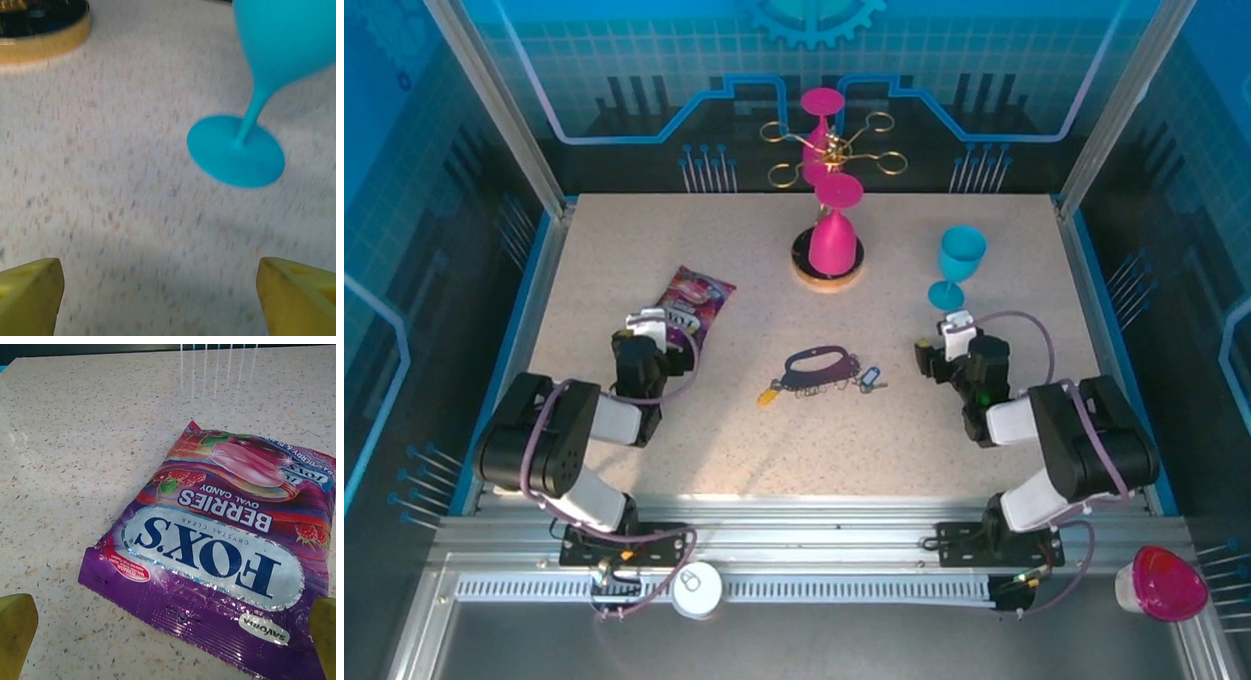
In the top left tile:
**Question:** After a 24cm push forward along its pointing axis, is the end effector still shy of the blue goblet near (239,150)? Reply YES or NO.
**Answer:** NO

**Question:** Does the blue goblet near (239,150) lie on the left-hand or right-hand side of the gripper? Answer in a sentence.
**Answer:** In the photo, the blue goblet near (239,150) is found to the right of the gripper.

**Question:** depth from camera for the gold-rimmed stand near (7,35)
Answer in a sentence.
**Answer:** From where the picture was taken, the gold-rimmed stand near (7,35) is about 23.4cm away.

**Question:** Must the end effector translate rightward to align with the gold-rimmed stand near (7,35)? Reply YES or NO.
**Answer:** NO

